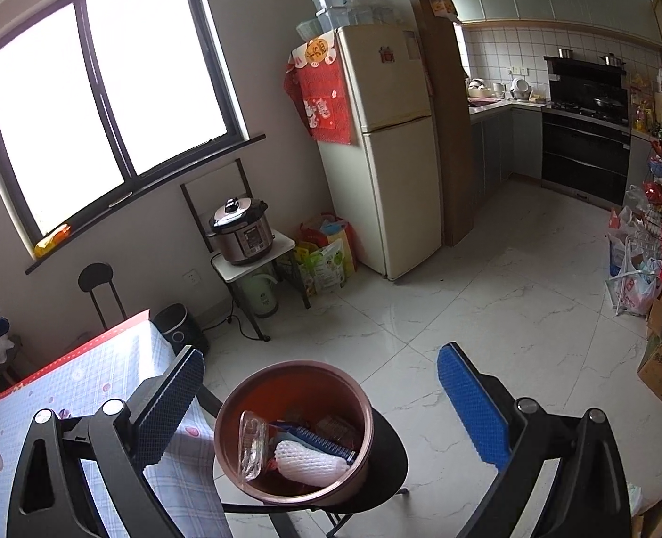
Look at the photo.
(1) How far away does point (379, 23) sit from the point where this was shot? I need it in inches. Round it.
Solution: 39
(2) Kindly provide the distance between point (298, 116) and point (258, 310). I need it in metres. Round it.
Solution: 1.16
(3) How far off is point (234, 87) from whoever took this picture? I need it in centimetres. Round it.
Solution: 128
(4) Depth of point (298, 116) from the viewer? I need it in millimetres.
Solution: 1548
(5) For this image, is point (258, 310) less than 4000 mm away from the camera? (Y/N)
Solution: Y
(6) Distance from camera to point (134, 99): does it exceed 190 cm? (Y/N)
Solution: N
